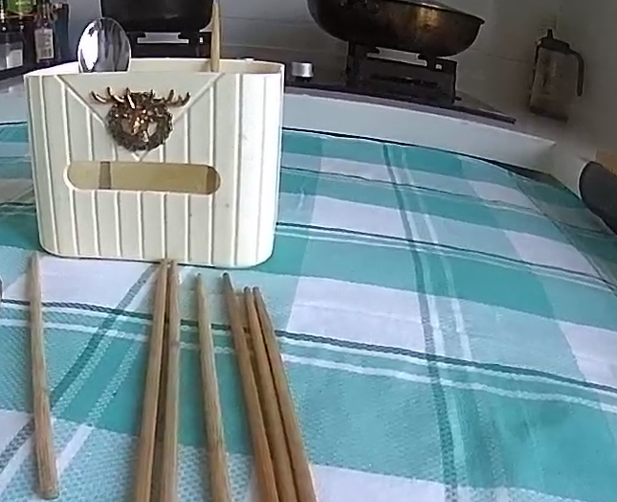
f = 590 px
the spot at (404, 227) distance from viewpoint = 49.5cm
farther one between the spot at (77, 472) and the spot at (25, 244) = The spot at (25, 244)
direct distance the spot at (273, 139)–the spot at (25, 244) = 19.2cm
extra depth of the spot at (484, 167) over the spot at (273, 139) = 38.8cm
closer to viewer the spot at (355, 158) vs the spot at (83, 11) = The spot at (355, 158)
